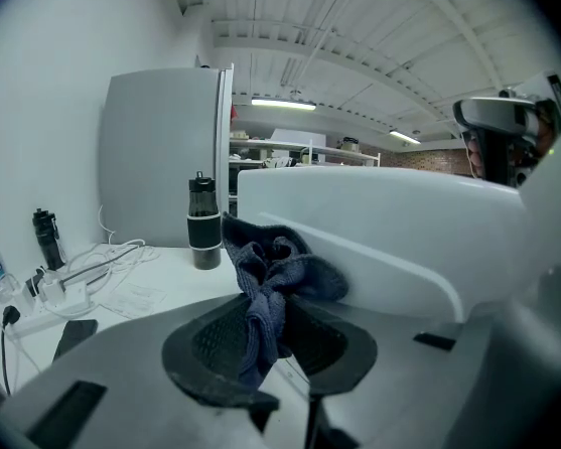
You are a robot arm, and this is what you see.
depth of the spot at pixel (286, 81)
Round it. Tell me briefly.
2.1 metres from the camera.

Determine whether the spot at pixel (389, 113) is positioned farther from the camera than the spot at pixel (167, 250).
Yep

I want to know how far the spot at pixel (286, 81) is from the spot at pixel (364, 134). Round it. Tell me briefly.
Estimated: 2.6 metres.

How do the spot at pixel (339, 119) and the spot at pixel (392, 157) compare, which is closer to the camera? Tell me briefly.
The spot at pixel (339, 119) sits closer.

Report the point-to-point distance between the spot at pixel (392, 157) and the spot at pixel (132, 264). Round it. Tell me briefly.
The distance is about 6.0 metres.

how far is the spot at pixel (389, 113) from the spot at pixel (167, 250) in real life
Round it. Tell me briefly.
Approximately 4.6 metres.

